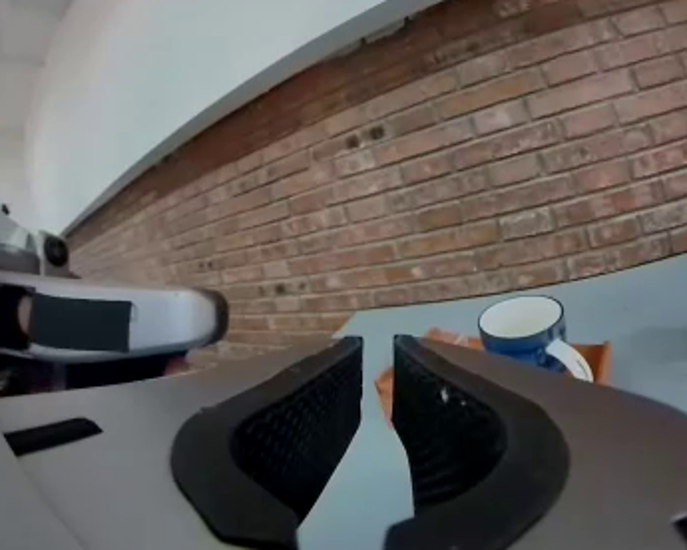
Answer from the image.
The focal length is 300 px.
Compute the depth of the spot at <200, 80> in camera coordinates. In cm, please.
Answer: around 71.5 centimetres
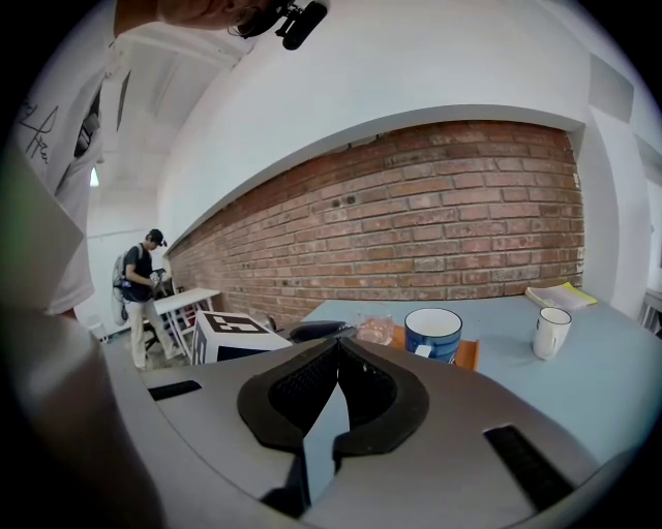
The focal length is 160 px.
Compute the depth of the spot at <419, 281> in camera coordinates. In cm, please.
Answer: around 56.9 centimetres
